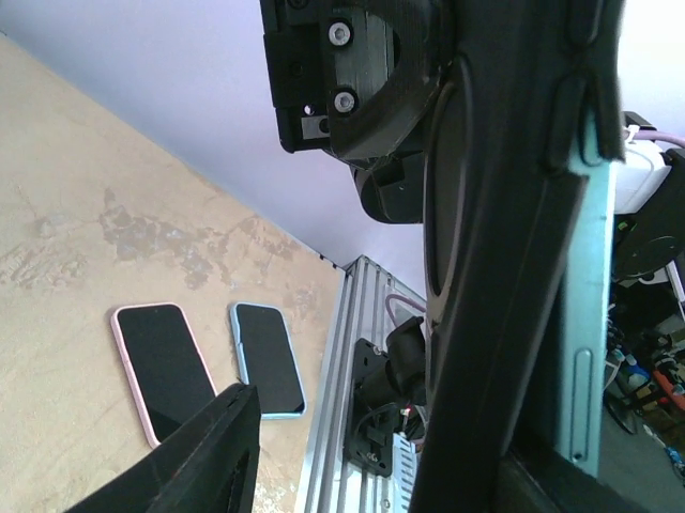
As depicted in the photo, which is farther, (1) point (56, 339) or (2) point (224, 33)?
(2) point (224, 33)

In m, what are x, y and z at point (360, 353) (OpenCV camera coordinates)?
(0.024, 0.143, 0.626)

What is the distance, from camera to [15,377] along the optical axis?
337mm

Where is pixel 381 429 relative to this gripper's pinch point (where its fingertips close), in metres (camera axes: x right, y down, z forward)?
(0.048, 0.192, 0.455)

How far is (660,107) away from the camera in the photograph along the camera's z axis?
24.26 inches

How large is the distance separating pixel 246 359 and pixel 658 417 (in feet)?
14.40

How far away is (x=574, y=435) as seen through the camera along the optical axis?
6.2cm

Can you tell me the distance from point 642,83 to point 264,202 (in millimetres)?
623

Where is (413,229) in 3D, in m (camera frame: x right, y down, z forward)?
(0.133, -0.055, 0.798)

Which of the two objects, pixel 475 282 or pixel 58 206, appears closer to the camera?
pixel 475 282

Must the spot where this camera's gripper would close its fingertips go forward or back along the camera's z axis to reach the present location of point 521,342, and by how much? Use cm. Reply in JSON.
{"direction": "back", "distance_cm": 3.7}

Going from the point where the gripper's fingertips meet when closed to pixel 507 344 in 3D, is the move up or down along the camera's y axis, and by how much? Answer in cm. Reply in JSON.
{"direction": "up", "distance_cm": 2.1}

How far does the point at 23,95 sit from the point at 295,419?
1.783 ft

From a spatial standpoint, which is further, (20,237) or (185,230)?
(185,230)

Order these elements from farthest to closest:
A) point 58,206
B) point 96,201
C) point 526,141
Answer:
point 96,201 > point 58,206 > point 526,141

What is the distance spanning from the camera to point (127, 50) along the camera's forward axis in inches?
25.45

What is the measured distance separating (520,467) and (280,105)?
14.6 centimetres

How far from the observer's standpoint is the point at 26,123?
1.686 ft

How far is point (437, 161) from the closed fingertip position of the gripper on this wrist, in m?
0.06

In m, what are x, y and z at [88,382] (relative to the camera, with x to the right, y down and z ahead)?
(-0.228, 0.111, 0.369)

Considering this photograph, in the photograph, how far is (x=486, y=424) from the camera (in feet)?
0.20

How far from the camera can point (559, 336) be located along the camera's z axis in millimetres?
61

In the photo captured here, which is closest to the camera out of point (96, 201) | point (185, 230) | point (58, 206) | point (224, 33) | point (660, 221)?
point (660, 221)

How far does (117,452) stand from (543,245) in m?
0.40

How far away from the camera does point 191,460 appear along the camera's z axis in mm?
61

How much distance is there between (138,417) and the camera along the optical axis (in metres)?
0.38

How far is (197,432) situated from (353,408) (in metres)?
0.51
